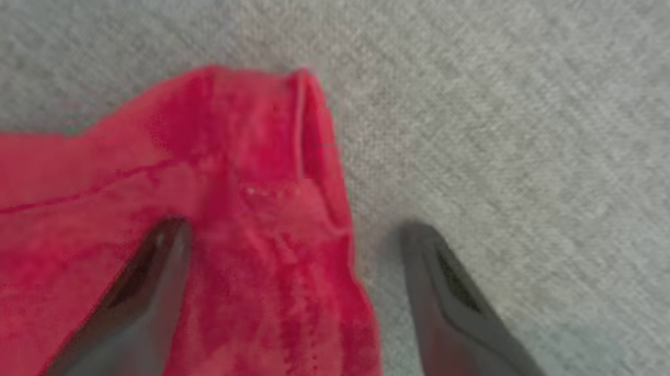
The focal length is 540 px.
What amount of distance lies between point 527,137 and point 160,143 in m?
0.06

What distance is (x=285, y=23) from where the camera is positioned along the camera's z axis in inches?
3.33

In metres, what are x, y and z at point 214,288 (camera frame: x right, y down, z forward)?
(-0.021, 0.018, 0.093)

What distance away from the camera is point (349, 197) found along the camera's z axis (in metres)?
0.10

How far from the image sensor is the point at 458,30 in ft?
0.30

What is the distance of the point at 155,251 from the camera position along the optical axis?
0.273 feet

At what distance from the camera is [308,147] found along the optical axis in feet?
0.29

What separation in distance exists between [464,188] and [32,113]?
7.4 cm

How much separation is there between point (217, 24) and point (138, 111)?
0.060ft

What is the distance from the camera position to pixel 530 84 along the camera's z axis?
0.10 m

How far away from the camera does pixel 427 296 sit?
0.09 metres

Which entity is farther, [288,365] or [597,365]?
[597,365]

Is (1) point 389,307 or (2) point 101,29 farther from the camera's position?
(1) point 389,307

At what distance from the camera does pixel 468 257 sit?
0.10m

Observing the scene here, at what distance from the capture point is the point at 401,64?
0.09 metres

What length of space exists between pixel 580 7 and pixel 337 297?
0.214 ft

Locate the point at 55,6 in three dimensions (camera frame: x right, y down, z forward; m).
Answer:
(-0.042, -0.027, 0.076)

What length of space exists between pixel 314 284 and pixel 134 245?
0.03 meters

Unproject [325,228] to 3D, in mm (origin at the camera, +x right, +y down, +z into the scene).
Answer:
(-2, 7, 92)

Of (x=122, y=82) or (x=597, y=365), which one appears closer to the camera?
(x=122, y=82)

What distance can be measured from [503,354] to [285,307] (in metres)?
0.04
